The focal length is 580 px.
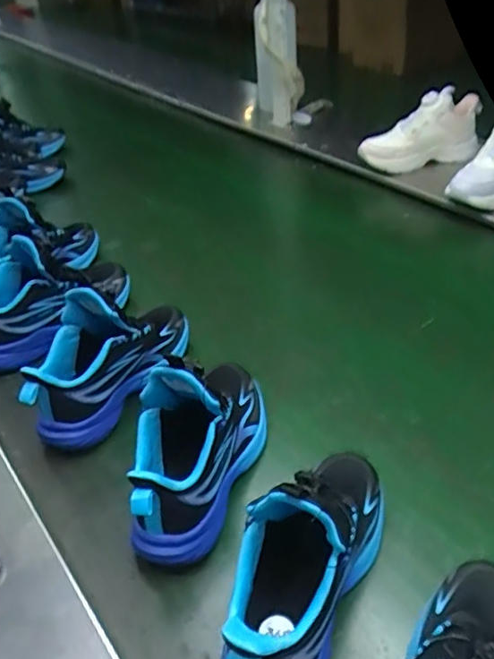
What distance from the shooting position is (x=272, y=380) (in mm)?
718

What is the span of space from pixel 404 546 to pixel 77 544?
0.31 meters

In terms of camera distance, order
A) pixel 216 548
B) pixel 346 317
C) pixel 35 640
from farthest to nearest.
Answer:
pixel 346 317 > pixel 216 548 > pixel 35 640

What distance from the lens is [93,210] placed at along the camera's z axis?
1354 mm

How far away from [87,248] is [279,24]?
0.78 metres

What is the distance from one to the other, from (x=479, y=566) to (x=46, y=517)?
0.40 m

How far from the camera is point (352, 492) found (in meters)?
0.51

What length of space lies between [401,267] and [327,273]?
12.9cm

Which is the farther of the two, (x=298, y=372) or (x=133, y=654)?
(x=298, y=372)

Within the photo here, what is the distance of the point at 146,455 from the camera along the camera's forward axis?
534 millimetres

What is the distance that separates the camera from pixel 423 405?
2.113 feet

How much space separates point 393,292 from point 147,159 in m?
0.75

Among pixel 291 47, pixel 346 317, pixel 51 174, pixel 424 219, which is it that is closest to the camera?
pixel 346 317

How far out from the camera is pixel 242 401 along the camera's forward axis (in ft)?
2.03

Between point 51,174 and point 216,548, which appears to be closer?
point 216,548

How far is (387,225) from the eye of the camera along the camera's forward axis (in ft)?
3.53

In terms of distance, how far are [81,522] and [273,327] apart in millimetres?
359

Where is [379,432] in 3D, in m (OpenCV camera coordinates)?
(0.143, 0.111, 0.624)

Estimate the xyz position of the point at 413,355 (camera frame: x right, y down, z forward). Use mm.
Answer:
(205, 33, 716)

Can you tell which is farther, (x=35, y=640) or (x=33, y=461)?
(x=33, y=461)

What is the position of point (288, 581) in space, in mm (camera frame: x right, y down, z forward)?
(32, 196, 453)

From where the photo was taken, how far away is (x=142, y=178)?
52.81 inches

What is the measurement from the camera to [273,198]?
48.15 inches
